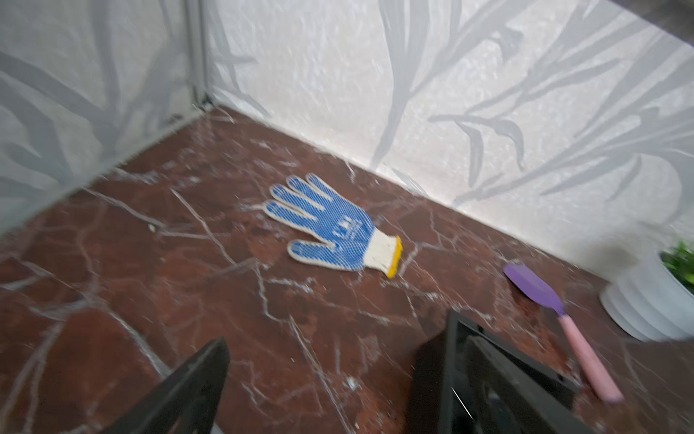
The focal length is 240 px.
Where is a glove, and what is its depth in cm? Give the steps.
Pixel: (309, 207)
Edge pixels: (270, 192), (375, 268)
Span in the image = sqrt((375 - 270)^2 + (268 - 192)^2) = 130 px
Physical span: about 19.2 cm
Distance = focal length * physical span / span in the image = 240 * 19.2 / 130 = 35.4 cm
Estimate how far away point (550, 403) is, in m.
0.063
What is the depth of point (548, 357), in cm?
35.6
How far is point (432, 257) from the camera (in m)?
0.409
